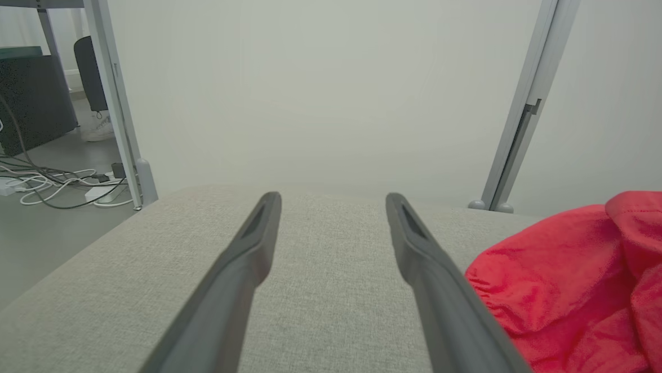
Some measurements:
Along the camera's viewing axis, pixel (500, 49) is 54.0 cm out.
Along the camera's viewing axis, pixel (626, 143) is 56.4 cm out.
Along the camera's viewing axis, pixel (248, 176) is 79.9 cm out.
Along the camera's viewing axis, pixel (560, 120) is 57.6 cm out.
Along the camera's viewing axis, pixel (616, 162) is 58.6 cm out.
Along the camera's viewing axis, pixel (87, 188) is 117.0 cm out.
